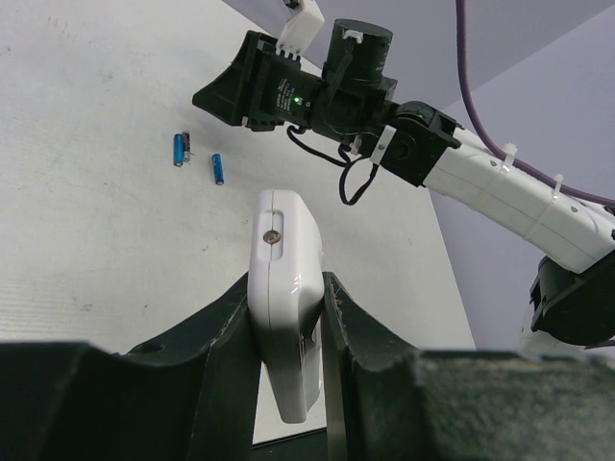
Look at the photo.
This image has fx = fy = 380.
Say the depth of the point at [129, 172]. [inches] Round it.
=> ~16 in.
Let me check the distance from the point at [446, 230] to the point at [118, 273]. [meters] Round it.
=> ~0.85 m.
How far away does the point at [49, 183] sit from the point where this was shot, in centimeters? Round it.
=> ~35 cm.
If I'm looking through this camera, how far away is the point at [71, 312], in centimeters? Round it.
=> ~32 cm.
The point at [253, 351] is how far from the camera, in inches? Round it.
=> ~4 in.
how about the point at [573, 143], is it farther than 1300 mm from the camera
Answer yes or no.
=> No.
